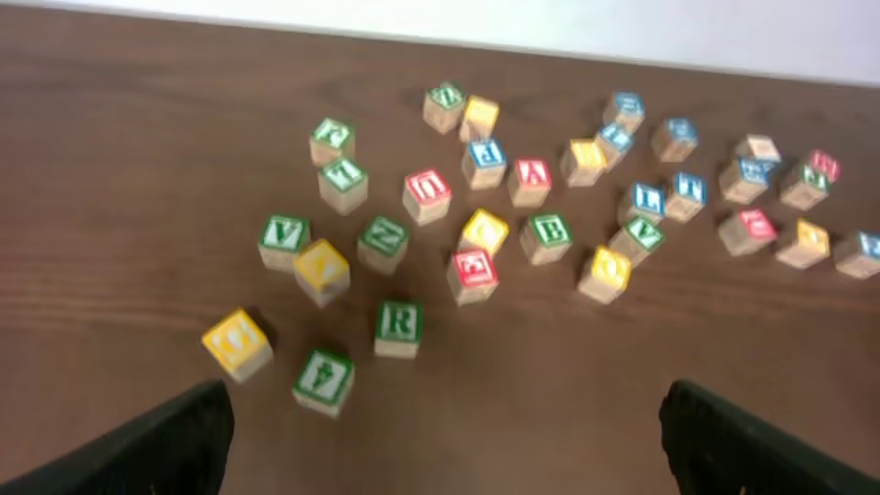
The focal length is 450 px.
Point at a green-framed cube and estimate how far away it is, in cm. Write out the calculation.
Position in the image: (325, 380)
Endpoints: (303, 371), (349, 394)
Apparent size = sqrt((349 - 303)^2 + (394 - 371)^2) = 51 px
Physical size ≈ 3.2 cm
Depth = focal length * physical size / apparent size = 450 * 3.2 / 51 = 28.2 cm
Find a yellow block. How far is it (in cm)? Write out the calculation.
Position in the image: (322, 266)
Endpoints: (305, 281), (336, 251)
Apparent size = sqrt((336 - 305)^2 + (281 - 251)^2) = 43 px
Physical size ≈ 3.1 cm
Depth = focal length * physical size / apparent size = 450 * 3.1 / 43 = 32.4 cm
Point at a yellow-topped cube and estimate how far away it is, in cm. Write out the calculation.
Position in the image: (234, 341)
Endpoints: (220, 323), (257, 368)
Apparent size = sqrt((257 - 220)^2 + (368 - 323)^2) = 58 px
Physical size ≈ 3.9 cm
Depth = focal length * physical size / apparent size = 450 * 3.9 / 58 = 30.3 cm
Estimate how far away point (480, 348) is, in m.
0.34
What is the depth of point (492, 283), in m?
0.34
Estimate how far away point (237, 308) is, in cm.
32.8
